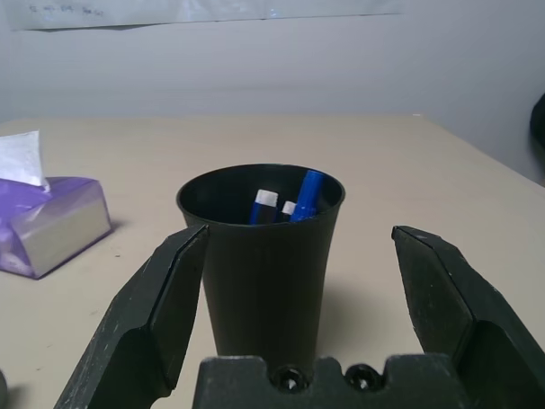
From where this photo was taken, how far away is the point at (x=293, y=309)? 16.8 cm
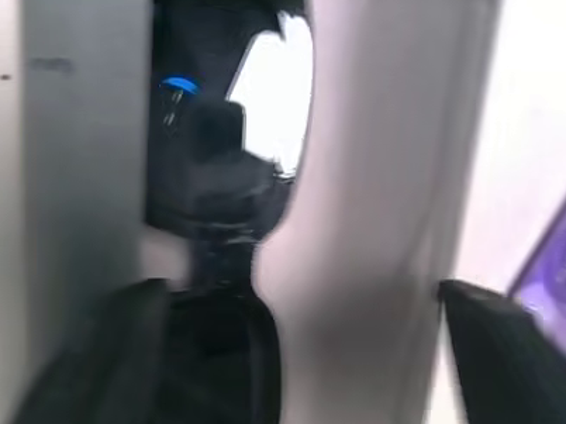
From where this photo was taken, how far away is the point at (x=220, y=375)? 13.0 cm
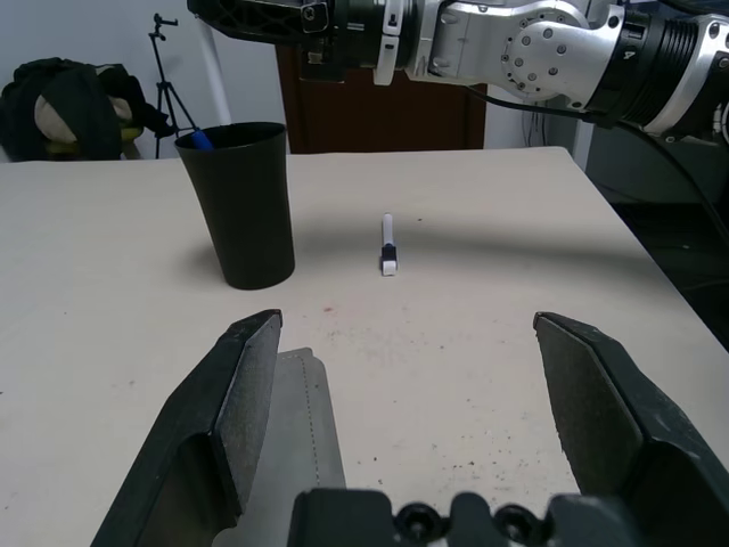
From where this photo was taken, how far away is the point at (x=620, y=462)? 7.8 cm
